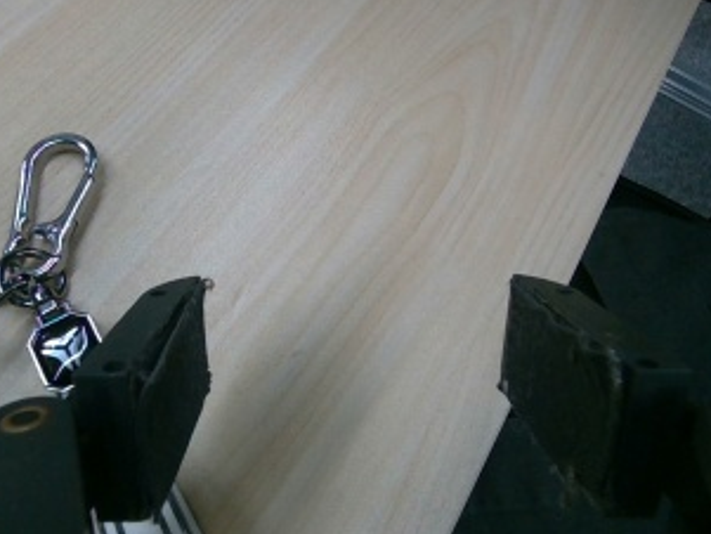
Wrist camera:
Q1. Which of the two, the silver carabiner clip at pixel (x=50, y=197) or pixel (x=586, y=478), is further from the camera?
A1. The silver carabiner clip at pixel (x=50, y=197) sits farther back.

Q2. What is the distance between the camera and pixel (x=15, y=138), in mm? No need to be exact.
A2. I'd say 145 millimeters.

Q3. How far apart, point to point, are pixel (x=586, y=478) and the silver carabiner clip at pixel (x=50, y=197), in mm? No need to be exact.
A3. I'd say 146 millimeters.

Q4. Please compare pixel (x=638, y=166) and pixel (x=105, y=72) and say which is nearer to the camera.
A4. I'd say pixel (x=105, y=72).

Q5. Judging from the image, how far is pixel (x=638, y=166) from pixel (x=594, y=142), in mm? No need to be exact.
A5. approx 1118 millimeters

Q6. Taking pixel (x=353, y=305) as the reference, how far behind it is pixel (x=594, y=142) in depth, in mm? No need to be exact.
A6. Roughly 41 millimeters.

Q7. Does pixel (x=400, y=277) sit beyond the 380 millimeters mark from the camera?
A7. no

